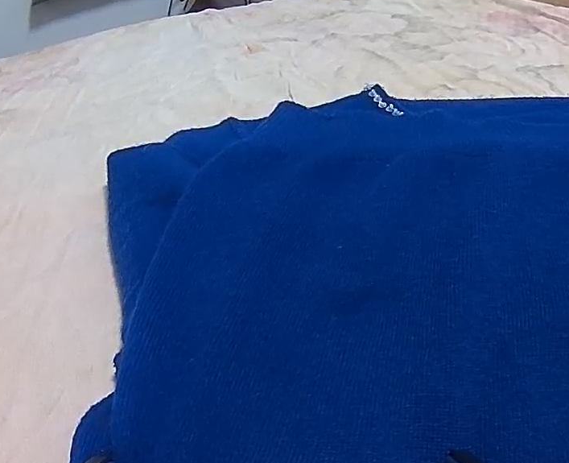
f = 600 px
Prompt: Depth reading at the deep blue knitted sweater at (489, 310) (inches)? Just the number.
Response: 7.2

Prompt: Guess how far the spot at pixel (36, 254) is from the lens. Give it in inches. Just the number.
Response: 10.1

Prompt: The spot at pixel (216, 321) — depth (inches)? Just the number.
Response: 7.2

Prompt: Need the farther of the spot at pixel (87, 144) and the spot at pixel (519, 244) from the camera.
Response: spot at pixel (87, 144)

